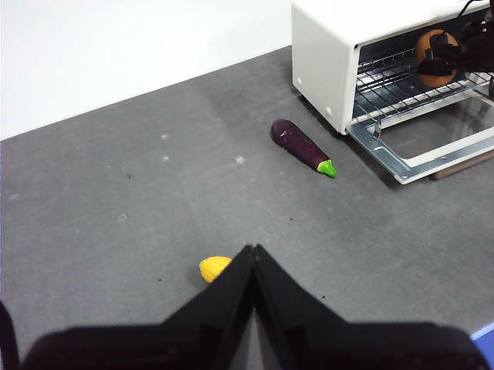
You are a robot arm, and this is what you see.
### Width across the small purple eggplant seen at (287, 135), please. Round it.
4 centimetres

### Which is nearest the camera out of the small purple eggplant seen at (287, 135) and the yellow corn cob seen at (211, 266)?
the yellow corn cob

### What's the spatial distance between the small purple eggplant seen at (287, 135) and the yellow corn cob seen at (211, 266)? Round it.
29 centimetres

